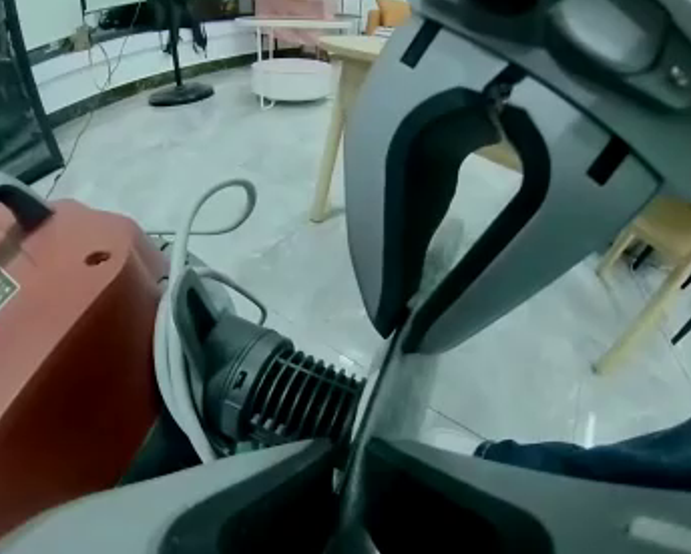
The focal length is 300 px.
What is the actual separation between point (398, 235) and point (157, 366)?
11.9cm

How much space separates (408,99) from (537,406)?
0.681 metres

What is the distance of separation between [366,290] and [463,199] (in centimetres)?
106.2

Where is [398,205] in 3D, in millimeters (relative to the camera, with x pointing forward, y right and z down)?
(113, 20, -27)

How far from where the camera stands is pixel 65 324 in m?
0.085

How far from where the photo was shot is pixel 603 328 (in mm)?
707

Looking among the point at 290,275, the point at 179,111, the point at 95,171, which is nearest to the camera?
the point at 290,275

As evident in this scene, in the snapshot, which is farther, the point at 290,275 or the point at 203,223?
the point at 203,223

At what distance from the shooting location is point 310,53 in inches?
103.51

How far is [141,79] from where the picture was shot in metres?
1.716

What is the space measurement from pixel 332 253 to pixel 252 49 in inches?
106.54

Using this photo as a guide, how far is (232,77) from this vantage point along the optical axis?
2.036 m

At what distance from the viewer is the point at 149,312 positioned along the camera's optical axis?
0.415 feet

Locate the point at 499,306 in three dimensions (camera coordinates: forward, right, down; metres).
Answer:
(0.098, 0.053, 0.010)

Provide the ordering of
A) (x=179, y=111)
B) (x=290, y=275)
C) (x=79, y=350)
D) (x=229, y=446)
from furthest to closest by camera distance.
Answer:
(x=179, y=111) > (x=290, y=275) > (x=229, y=446) > (x=79, y=350)

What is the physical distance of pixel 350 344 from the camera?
0.612 metres

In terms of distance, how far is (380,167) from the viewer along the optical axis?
0.344 ft

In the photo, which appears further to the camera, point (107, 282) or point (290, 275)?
point (290, 275)

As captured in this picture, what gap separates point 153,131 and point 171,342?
1.619 metres

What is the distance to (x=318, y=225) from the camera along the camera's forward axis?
0.862 metres

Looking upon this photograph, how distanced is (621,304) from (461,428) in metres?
0.761

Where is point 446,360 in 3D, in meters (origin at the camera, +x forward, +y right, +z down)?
(0.613, 0.217, 0.177)

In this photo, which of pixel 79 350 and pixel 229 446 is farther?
pixel 229 446
